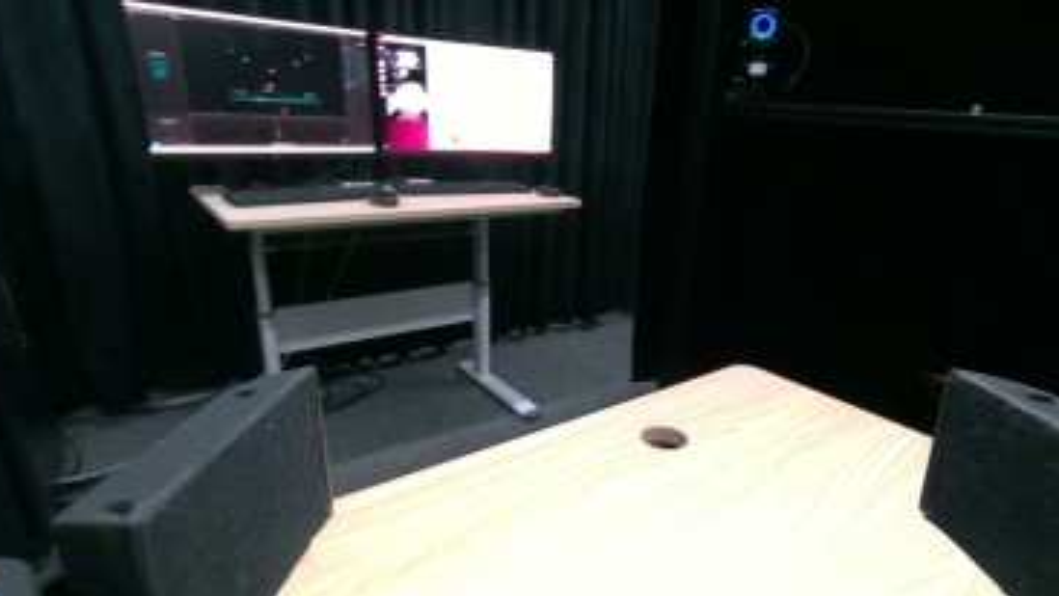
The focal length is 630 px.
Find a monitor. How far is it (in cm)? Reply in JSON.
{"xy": [253, 79], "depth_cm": 170.3}
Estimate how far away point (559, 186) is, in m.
2.720
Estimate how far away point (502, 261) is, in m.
2.692
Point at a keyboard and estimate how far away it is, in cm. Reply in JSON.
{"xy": [325, 192], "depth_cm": 176.1}
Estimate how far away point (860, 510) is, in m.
0.562
